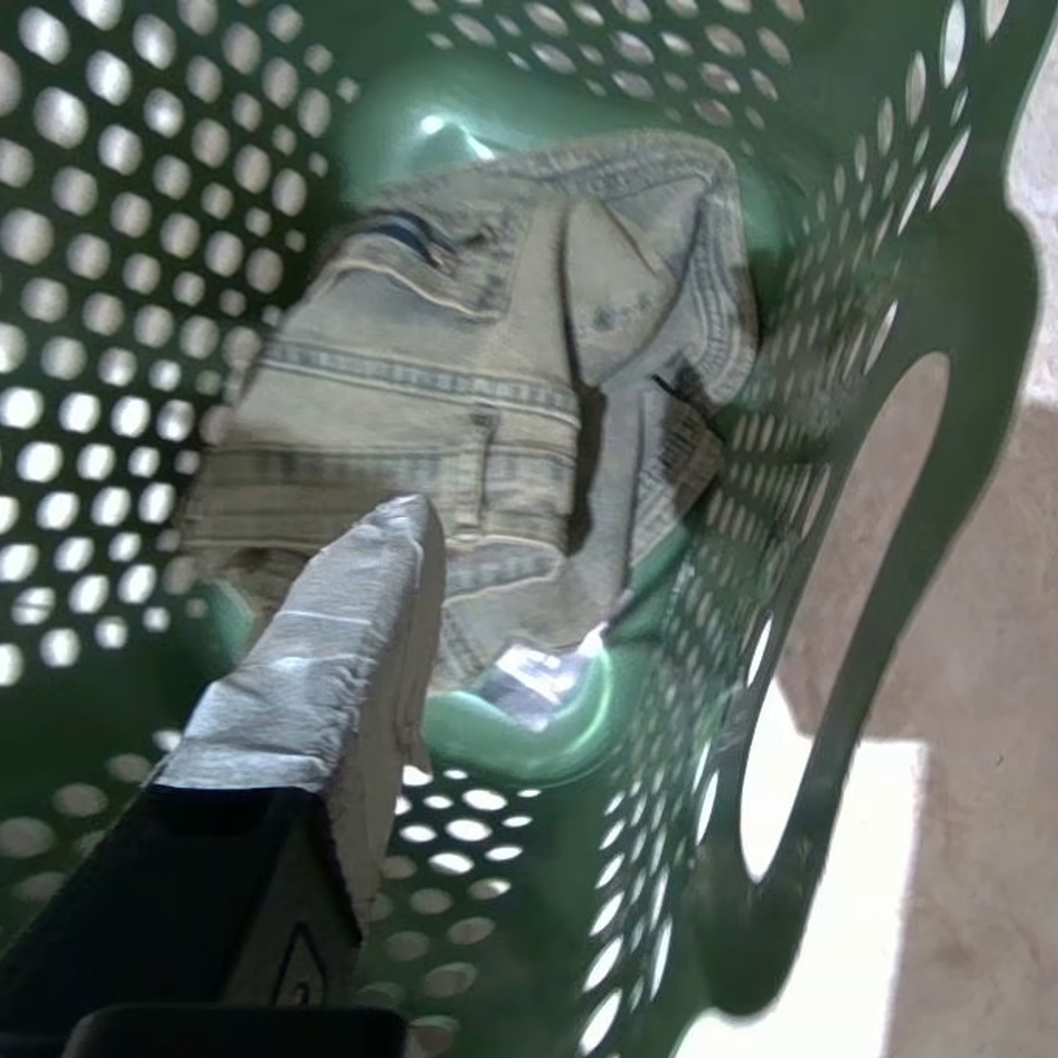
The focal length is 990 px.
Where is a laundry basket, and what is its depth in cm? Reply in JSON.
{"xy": [22, 188], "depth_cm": 30.7}
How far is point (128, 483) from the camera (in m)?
0.402
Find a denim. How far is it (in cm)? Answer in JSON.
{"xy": [511, 347], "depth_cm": 39.9}
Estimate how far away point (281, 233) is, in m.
0.449
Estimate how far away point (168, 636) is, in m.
0.455
